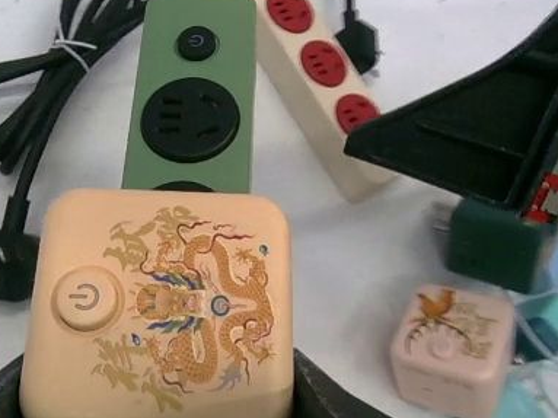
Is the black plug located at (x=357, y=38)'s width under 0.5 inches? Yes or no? No
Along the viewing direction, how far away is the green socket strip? 7.1 inches
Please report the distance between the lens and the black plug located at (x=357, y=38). 16.0 inches
